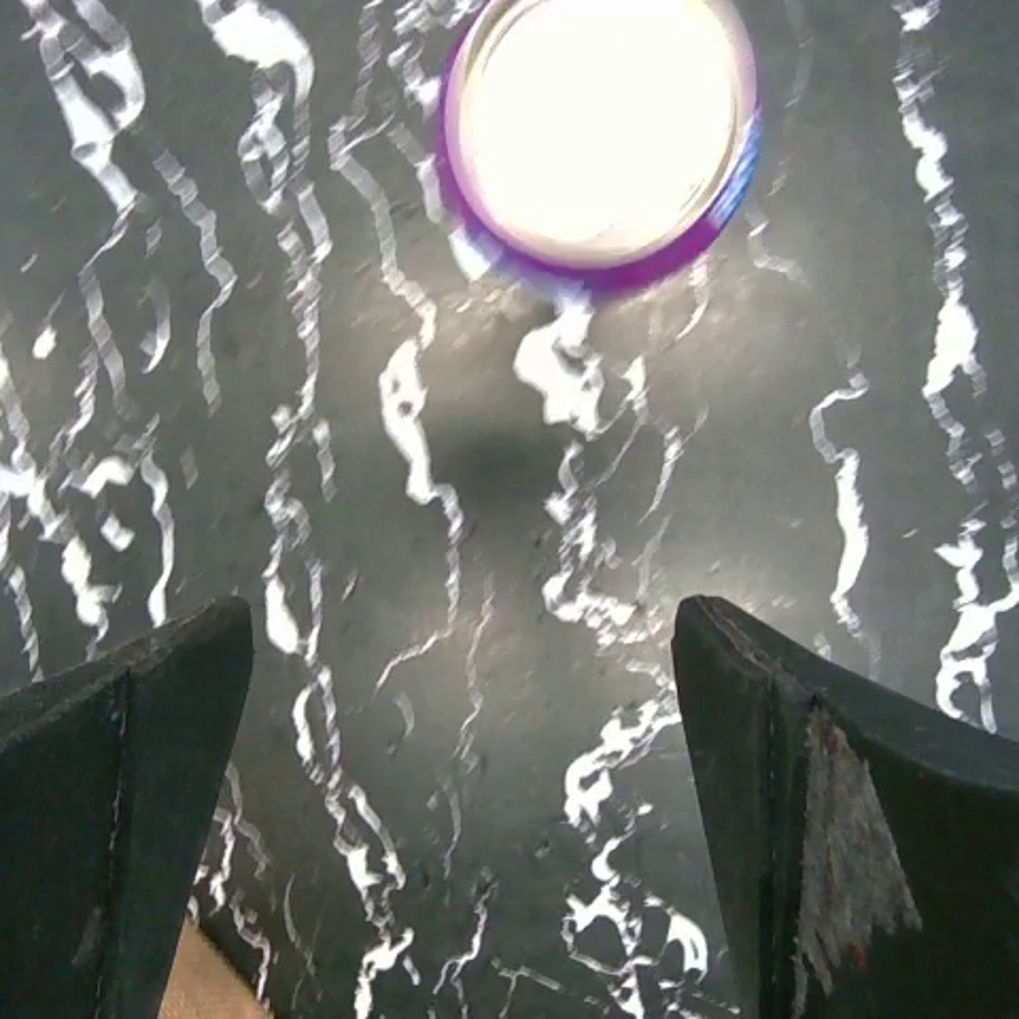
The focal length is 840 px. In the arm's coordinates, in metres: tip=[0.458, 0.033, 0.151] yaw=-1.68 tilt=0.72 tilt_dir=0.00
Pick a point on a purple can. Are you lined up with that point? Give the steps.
Purple can: pixel (597, 132)
Spot straight below the gripper: (510, 502)
Error right in the image: about 0.023 m
Error up in the image: about 0.086 m
Image right, in the arm's axes = (cos(yaw), sin(yaw)) = (cos(-1.68), sin(-1.68)) = (-0.109, -0.994)
Image up, in the arm's axes = (-sin(yaw), cos(yaw)) = (0.994, -0.109)
Move = error right * image right + error up * image up = 0.023 * (-0.109, -0.994) + 0.086 * (0.994, -0.109) = (0.083, -0.032) m
Goal = tip + move = (0.458, 0.033) + (0.083, -0.032) = (0.541, 0.001) m
Distance to move = sqrt(0.083^2 + (-0.032)^2) = 0.089 m
Lined up (within 0.02 m)? 0.089 >= 0.02, so no
